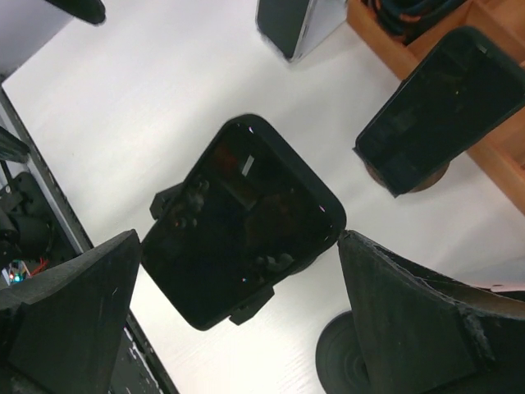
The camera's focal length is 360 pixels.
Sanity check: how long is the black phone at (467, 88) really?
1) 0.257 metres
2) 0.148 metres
2)
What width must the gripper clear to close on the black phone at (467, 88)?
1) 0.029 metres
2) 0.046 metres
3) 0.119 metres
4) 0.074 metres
4)
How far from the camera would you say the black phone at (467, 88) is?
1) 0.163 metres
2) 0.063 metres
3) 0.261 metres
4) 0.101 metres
3)
